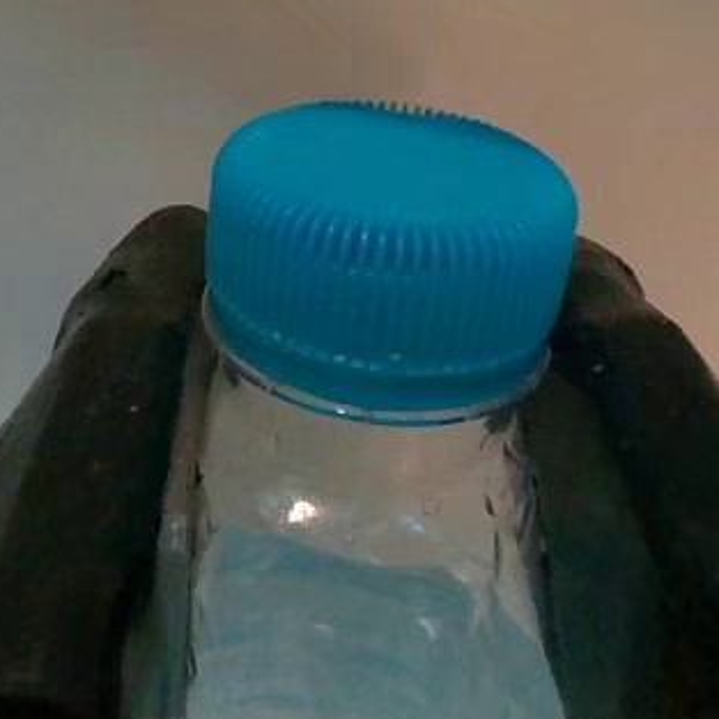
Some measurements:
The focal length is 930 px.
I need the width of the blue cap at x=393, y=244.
Looks like 3 centimeters.

